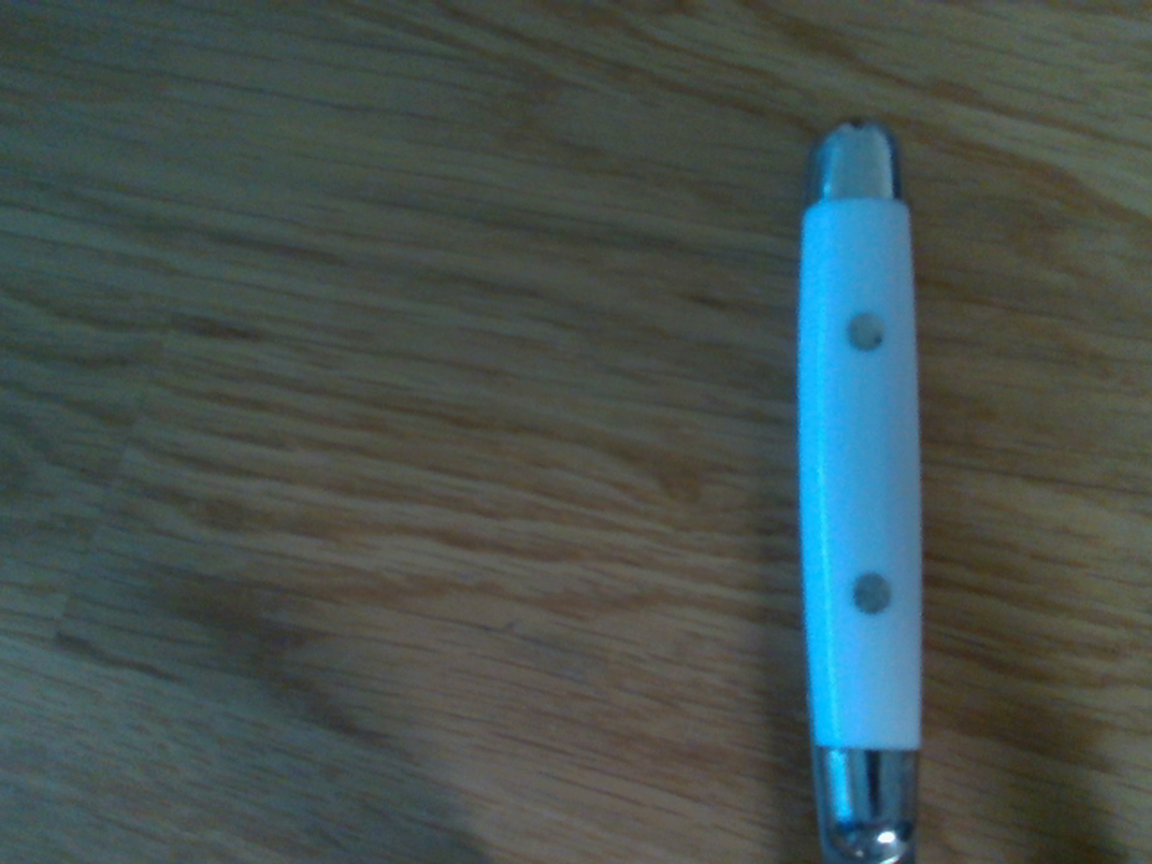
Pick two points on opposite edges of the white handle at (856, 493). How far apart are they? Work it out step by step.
Physical size ≈ 1.5 cm
Edge pixels: (800, 494), (921, 492)
Apparent size = √((921 − 800)² + (494 − 492)²) = 121 px
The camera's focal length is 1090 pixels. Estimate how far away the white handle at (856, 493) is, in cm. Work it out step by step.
Depth = focal length × physical size ÷ apparent size = 1090 × 1.5 ÷ 121 = 13.5 cm
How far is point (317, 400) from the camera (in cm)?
16.1
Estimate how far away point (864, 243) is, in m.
0.15
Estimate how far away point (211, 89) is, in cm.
17.0
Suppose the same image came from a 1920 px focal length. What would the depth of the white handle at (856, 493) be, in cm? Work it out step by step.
Depth = focal length × physical size ÷ apparent size = 1920 × 1.5 ÷ 121 = 23.8 cm
